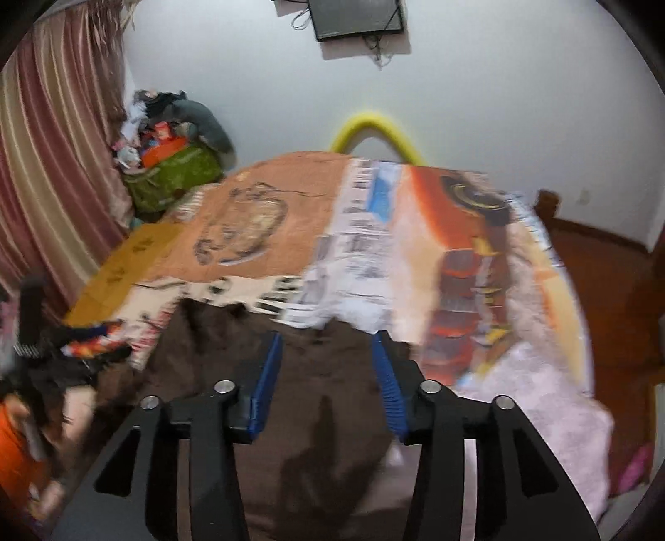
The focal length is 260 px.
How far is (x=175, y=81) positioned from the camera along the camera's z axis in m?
1.09

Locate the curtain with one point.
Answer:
(54, 158)

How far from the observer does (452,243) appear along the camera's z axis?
1.207 feet

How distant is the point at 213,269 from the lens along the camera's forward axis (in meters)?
0.47

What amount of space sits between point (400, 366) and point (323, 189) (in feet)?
1.60

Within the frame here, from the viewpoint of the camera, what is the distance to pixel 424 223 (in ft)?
1.34

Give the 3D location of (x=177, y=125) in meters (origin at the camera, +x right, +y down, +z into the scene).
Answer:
(-0.848, -0.877, 1.110)

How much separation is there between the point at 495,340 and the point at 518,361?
31 mm

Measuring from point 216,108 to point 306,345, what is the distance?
1.60m

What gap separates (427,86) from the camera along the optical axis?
0.85 metres

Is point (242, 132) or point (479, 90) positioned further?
point (242, 132)

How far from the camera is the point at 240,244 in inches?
19.29

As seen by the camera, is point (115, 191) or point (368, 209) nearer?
point (368, 209)

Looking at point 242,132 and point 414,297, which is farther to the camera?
point 242,132

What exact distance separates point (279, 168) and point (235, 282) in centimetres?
35.1

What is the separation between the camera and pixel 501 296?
0.28 m

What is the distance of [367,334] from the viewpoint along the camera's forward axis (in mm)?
218

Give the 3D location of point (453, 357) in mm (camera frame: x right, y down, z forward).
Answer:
(112, 69, 194)

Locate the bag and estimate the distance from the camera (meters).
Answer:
(175, 175), 1.178 meters
